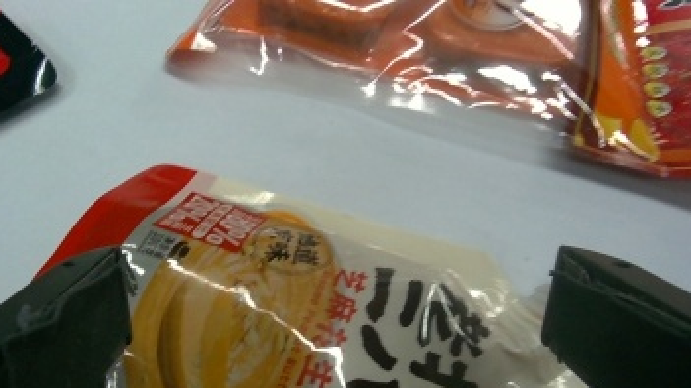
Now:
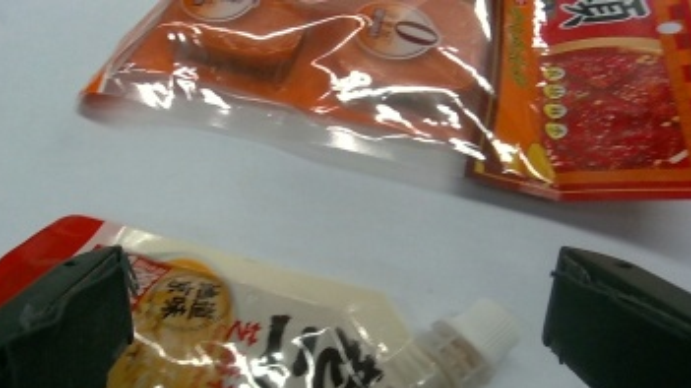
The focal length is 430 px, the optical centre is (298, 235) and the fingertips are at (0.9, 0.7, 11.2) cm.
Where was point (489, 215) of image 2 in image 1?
[586, 189]
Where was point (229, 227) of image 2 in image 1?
[320, 185]
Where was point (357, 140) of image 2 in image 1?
[447, 109]
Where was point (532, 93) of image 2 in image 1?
[631, 71]
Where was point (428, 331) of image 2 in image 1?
[532, 294]
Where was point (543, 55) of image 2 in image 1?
[641, 34]
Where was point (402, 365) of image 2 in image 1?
[509, 324]
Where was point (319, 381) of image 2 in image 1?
[426, 333]
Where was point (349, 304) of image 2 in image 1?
[451, 262]
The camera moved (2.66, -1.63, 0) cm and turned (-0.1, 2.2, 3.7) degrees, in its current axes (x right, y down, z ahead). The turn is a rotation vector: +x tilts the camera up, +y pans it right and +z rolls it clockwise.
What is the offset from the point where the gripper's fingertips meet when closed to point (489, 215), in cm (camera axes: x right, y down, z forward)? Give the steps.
Match in image 1: (586, 189)
Lens distortion: small
Corrected for the turn = (586, 189) rotated by (0.1, -2.2, -3.7) degrees = (559, 172)
Parallax in x = 559 − 489 = 70 px
Pixels from centre = 559 − 298 = 261 px
Depth = (focal length × move right − pixels from centre × move ahead) ÷ parallax = (430 × 2.66 − 261 × 0) ÷ 70 = (1143.8 − 0) ÷ 70 = 1143.8 ÷ 70 = 16.3 cm
Right of the camera = (x − centre x) × depth ÷ focal length = (489 − 298) × 16.3 ÷ 430 = 7.2 cm
Down from the camera = (y − centre y) × depth ÷ focal length = (215 − 235) × 16.3 ÷ 430 = -0.8 cm
Offset = (right, down, depth) − fingertips = (7.2, -0.8, 16.3) − (0.9, 0.7, 11.2) = (6.3, -1.5, 5.1) cm
Would closing now pinch that exact spot? no
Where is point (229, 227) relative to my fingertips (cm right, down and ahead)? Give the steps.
Match in image 1: (320, 185)
Lens distortion: small
Corrected for the turn = (320, 185) rotated by (0.1, -2.2, -3.7) degrees = (300, 184)
Parallax in x = 300 − 229 = 71 px
Pixels from centre = 300 − 298 = 2 px
Depth = (focal length × move right − pixels from centre × move ahead) ÷ parallax = (430 × 2.66 − 2 × 0) ÷ 71 = (1143.8 − 0) ÷ 71 = 1143.8 ÷ 71 = 16.1 cm
Right of the camera = (x − centre x) × depth ÷ focal length = (229 − 298) × 16.1 ÷ 430 = -2.6 cm
Down from the camera = (y − centre y) × depth ÷ focal length = (227 − 235) × 16.1 ÷ 430 = -0.3 cm
Offset = (right, down, depth) − fingertips = (-2.6, -0.3, 16.1) − (0.9, 0.7, 11.2) = (-3.5, -1.0, 4.9) cm
Would closing now pinch that exact spot? no
